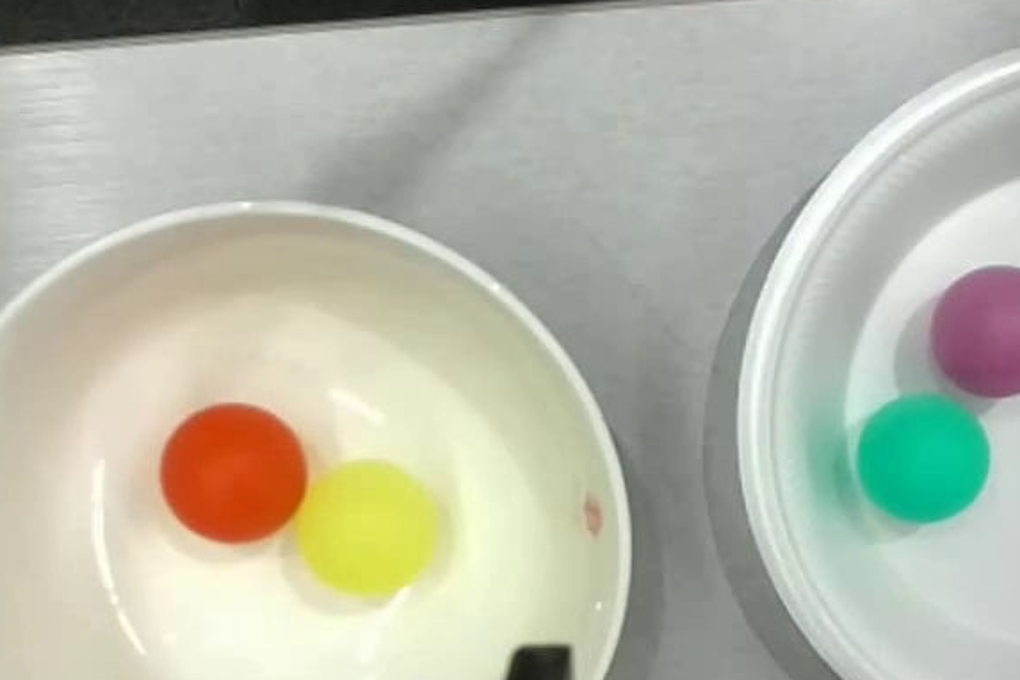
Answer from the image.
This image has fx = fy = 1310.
If the yellow ball at pixel (x=371, y=513) and the green ball at pixel (x=924, y=456) swapped places, on which side of the green ball at pixel (x=924, y=456) would the yellow ball at pixel (x=371, y=513) then be in the image, left or right? -> right
On which side should I place a label so it stays clear of the purple-pink ball at pixel (x=995, y=326), left or right? -> left
If tape were laid horizontally from the left edge of the picture, which would it reach using less tape, the green ball at pixel (x=924, y=456) or the yellow ball at pixel (x=371, y=513)? -> the yellow ball
